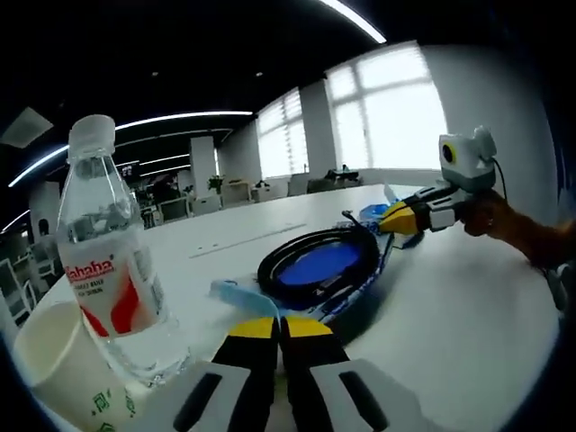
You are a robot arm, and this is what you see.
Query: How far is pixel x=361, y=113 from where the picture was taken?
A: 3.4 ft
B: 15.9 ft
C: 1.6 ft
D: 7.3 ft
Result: D
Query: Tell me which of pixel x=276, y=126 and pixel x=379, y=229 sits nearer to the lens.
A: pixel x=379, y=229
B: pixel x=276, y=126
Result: A
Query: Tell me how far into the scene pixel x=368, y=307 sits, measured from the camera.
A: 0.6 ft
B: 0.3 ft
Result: A
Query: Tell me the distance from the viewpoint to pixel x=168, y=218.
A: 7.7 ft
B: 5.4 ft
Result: A
